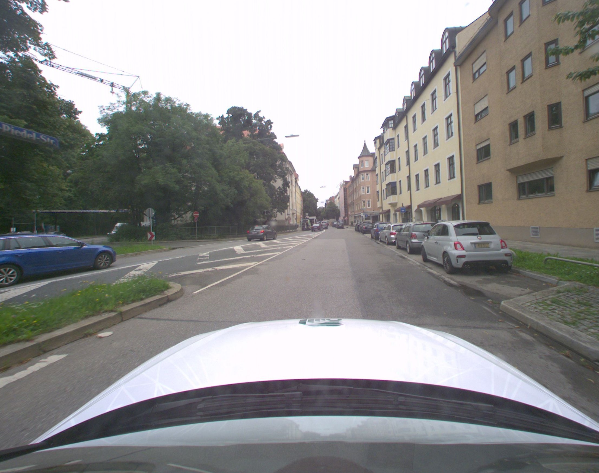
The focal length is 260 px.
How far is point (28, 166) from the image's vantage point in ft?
40.4

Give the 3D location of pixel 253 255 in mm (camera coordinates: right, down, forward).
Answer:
(-2170, 881, 12969)

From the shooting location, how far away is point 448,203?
20.0m

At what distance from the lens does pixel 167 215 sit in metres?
34.3

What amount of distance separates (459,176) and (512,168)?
6448mm

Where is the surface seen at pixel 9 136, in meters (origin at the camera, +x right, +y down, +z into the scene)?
(-3.99, -1.37, 3.83)

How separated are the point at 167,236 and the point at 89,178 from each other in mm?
10358

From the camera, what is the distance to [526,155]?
12.0 m

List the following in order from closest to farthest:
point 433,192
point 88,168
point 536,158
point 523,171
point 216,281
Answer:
1. point 216,281
2. point 536,158
3. point 523,171
4. point 433,192
5. point 88,168

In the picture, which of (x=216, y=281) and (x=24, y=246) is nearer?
(x=216, y=281)

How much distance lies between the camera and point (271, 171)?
43.9 metres

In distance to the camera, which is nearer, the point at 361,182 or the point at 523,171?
the point at 523,171

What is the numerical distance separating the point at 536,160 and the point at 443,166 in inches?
433

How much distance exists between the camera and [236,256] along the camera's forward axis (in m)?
13.1

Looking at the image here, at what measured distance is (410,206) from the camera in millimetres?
31422

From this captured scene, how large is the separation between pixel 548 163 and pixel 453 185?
30.9ft

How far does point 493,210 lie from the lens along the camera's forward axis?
1564 centimetres

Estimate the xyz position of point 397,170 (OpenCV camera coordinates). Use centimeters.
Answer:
(1419, -930, 3628)

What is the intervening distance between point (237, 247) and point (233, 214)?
831 inches

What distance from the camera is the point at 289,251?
14794 millimetres

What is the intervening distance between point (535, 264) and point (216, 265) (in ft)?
32.6

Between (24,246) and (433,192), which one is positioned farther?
(433,192)

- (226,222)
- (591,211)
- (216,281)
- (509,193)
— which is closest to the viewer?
(216,281)
